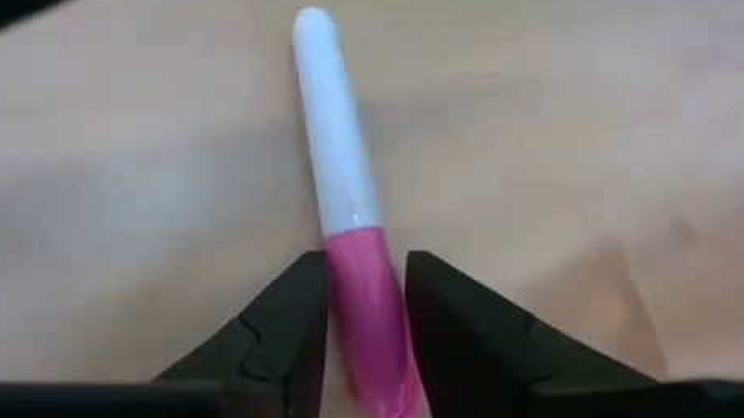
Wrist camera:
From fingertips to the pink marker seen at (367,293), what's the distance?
The fingertips are 2 centimeters from the pink marker seen at (367,293).
